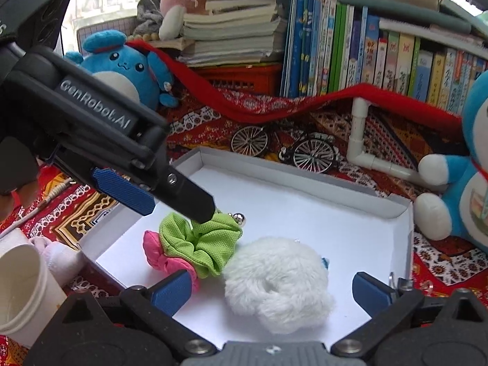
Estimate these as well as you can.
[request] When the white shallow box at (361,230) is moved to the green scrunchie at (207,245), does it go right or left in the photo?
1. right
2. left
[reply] 2.
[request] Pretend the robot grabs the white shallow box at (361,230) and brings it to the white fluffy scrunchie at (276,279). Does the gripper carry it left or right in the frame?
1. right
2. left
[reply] 2.
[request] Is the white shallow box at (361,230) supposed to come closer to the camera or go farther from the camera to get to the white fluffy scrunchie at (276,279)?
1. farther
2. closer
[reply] 2.
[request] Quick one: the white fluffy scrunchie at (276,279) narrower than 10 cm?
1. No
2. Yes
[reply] 2.
